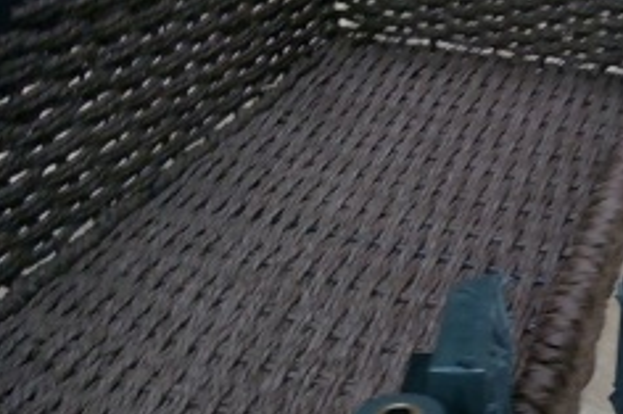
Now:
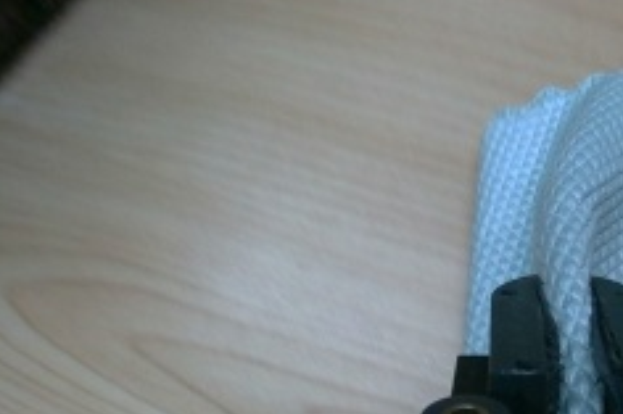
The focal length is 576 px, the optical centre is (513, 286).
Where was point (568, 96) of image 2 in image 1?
out of view
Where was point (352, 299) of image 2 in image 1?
out of view
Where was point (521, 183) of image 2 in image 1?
out of view
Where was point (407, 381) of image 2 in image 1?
out of view
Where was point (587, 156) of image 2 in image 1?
out of view
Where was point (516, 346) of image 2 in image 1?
on the gripper
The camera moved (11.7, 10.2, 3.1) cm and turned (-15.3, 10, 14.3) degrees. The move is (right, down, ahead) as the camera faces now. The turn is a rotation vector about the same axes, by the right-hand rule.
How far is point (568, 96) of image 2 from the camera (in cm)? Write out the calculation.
Same point in image 1: out of view, so can't triangulate
Depth by eye ~ 16.5 cm
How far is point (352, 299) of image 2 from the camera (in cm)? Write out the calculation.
Same point in image 1: out of view, so can't triangulate
Depth by eye ~ 14.9 cm
